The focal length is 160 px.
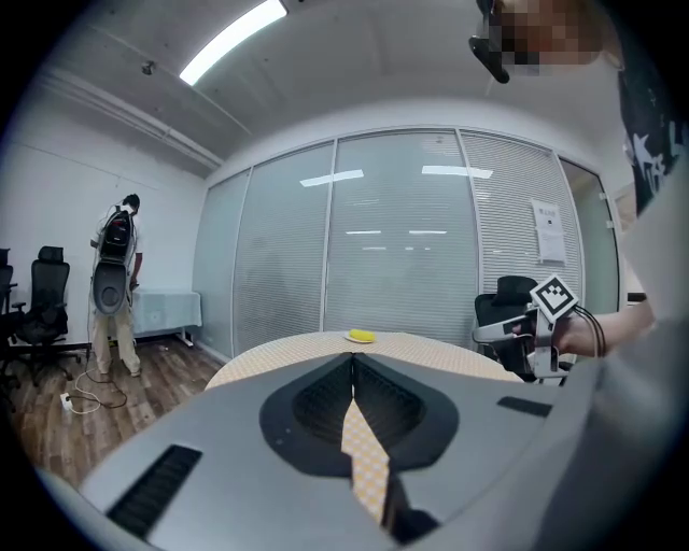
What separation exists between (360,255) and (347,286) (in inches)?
9.61

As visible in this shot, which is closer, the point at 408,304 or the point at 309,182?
the point at 408,304

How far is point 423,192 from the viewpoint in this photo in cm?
104.7

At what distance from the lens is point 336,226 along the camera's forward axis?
122.1 centimetres

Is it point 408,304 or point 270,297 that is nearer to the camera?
point 408,304

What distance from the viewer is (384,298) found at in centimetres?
108.4

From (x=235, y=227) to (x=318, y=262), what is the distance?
1.16 meters

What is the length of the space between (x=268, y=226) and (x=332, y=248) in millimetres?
709

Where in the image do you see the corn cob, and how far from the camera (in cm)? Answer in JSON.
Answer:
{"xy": [363, 335], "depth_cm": 79.9}

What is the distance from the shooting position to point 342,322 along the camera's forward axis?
1.16 metres

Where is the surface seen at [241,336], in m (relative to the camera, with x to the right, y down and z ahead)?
(-1.081, 0.641, 1.435)

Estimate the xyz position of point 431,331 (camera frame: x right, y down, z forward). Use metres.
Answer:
(0.559, 0.387, 0.976)

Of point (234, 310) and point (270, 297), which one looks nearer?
point (270, 297)

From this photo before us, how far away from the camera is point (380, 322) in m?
1.08

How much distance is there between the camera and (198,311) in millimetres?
1639

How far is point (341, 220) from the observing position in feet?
3.98

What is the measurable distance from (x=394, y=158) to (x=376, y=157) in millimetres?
153

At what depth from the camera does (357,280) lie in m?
1.15
